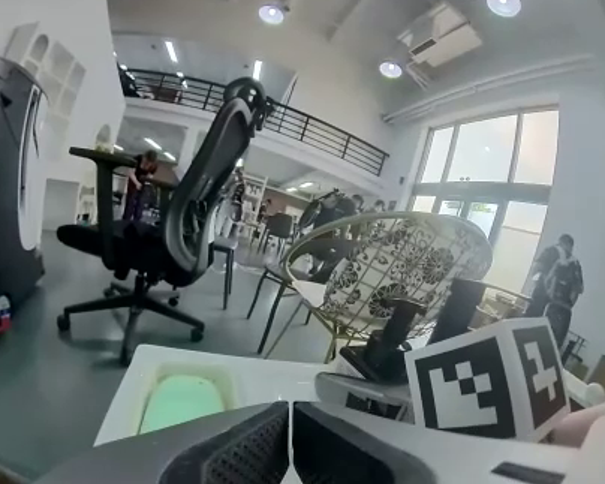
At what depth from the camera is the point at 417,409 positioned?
0.103 m

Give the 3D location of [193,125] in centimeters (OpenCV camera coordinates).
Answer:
(-245.6, -283.3, 489.8)

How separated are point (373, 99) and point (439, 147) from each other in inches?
84.07

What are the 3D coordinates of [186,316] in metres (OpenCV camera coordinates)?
(-0.545, 0.335, 0.939)

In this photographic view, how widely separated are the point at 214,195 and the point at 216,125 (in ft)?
1.180

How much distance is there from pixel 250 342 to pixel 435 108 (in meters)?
6.538

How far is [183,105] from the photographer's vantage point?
4736 mm

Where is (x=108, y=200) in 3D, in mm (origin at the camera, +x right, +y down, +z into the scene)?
(-606, -163, 592)

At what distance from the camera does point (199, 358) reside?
8.03 inches

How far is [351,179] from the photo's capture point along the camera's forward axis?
6.218 meters

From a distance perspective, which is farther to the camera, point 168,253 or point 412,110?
point 412,110

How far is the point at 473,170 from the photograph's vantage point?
13.989 feet

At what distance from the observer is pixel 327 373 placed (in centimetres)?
19.6

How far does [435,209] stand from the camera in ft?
16.373

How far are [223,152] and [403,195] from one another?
18.412 ft

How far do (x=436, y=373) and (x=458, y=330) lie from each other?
0.180 metres

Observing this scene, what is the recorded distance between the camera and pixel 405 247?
39.0 centimetres

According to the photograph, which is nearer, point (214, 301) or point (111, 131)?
point (214, 301)

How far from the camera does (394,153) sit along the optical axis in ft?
20.218

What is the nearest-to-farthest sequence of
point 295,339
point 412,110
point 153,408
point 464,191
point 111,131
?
point 153,408
point 295,339
point 111,131
point 464,191
point 412,110

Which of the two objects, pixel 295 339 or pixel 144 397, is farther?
pixel 295 339

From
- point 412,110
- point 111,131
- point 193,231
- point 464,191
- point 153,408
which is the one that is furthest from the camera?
point 412,110

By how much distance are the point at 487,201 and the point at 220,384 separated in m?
5.276
